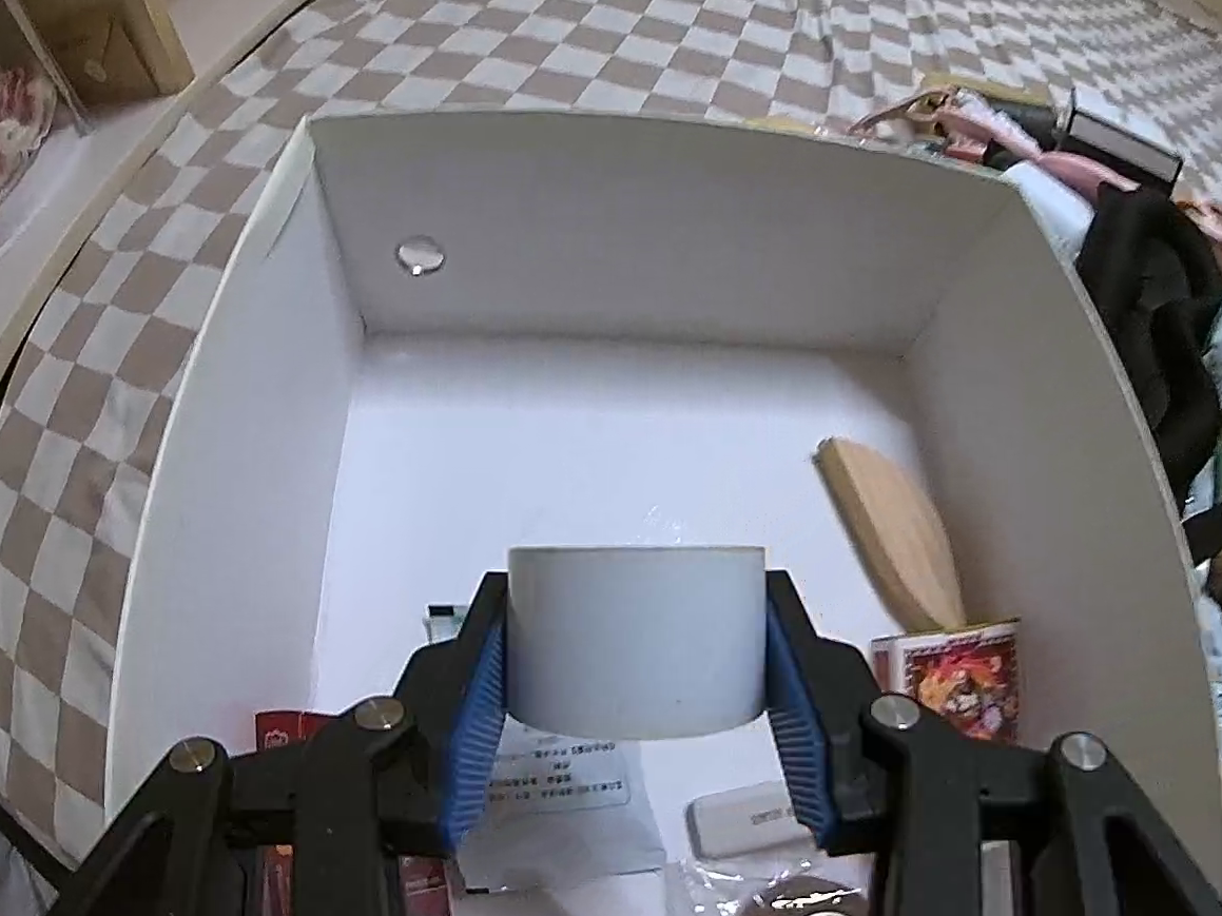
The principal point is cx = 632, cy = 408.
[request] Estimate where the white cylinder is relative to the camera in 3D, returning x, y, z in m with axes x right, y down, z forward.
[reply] (-0.001, 0.030, 0.085)
